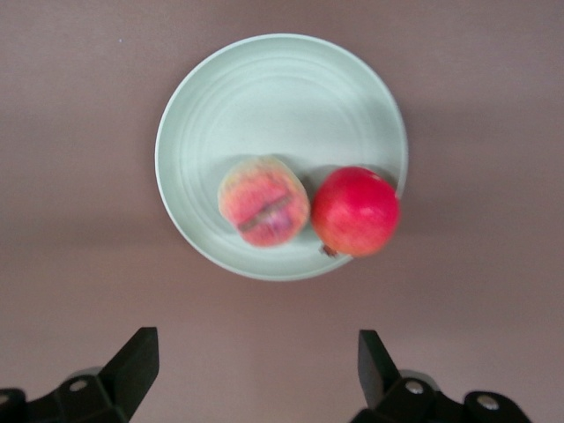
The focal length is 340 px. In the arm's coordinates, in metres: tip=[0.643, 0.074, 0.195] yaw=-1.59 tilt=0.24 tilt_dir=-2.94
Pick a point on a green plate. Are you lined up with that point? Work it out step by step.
Green plate: pixel (291, 97)
Spot straight below the gripper: (261, 232)
Gap right in the picture ≈ 0.030 m
Gap up in the picture ≈ 0.106 m
Picture right, in the arm's axes = (cos(yaw), sin(yaw)) = (cos(-1.59), sin(-1.59)) = (-0.019, -1.000)
Picture up, in the arm's axes = (-sin(yaw), cos(yaw)) = (1.000, -0.019)
Move = gap right × picture right + gap up × picture up = 0.030 × (-0.019, -1.000) + 0.106 × (1.000, -0.019) = (0.105, -0.032) m
Goal = tip + move = (0.643, 0.074) + (0.105, -0.032) = (0.748, 0.042) m
Distance to move = √(0.105² + (-0.032)²) = 0.110 m
Lined up (within 0.02 m)? 0.110 ≥ 0.02, so no
